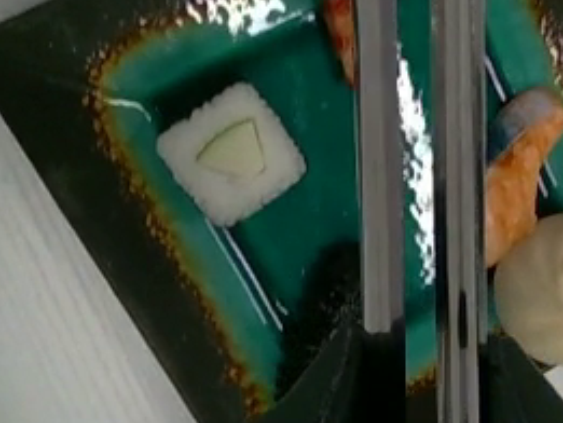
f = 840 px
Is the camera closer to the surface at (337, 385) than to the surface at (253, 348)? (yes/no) yes
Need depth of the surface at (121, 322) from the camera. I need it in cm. about 33.7cm
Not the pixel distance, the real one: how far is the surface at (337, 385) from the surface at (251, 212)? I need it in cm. about 19.1cm
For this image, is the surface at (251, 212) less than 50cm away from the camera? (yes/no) yes
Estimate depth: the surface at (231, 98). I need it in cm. about 29.2cm
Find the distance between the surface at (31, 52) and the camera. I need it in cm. about 29.3cm
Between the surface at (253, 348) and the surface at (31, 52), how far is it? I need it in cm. about 12.9cm
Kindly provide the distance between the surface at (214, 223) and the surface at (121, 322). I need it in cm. about 6.6cm
